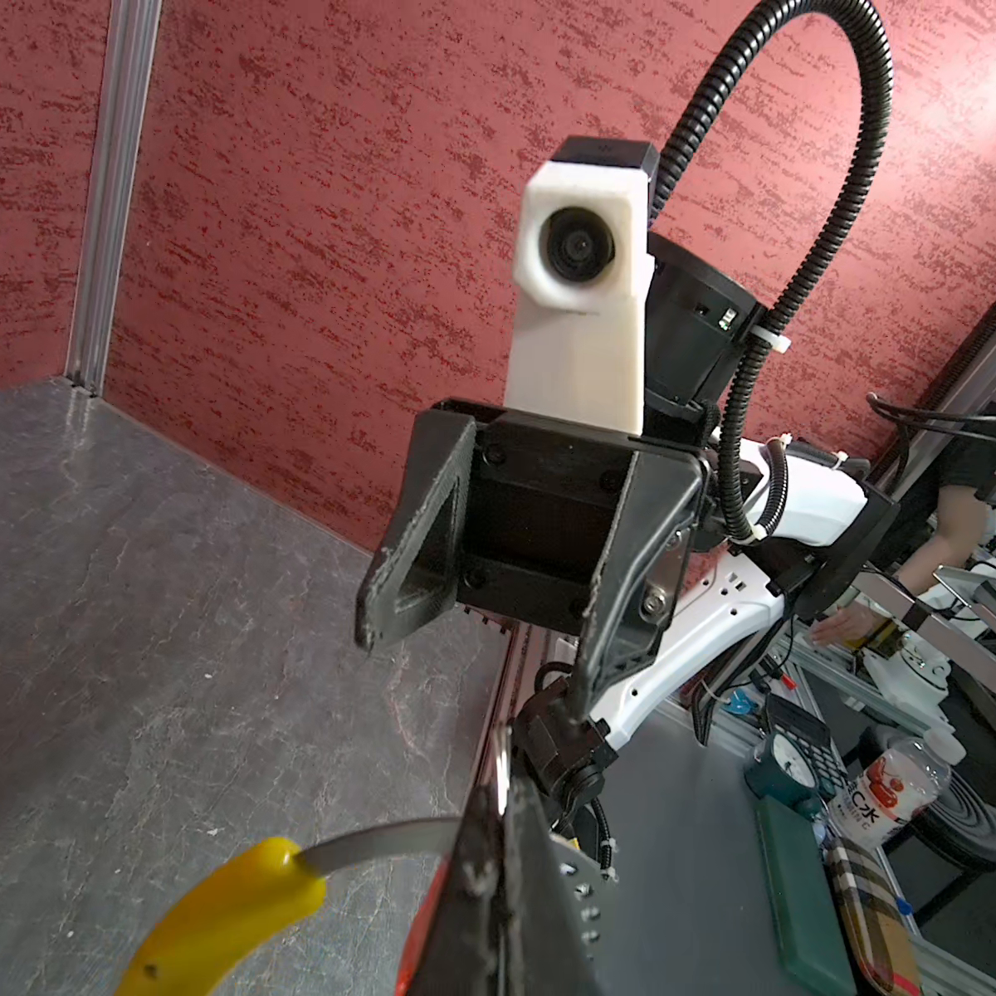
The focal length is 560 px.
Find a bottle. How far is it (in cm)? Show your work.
Location: (902, 779)
Edge pixels: (846, 837), (951, 730)
Size in pixels = √((951 − 846)² + (837 − 730)²) = 150 px
Actual size ≈ 18.0 cm
Distance from the camera = focal length × actual size / size in pixels = 560 × 18.0 / 150 = 67.2 cm
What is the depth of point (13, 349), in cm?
71.0
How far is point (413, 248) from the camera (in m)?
0.69
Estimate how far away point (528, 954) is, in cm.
6.1
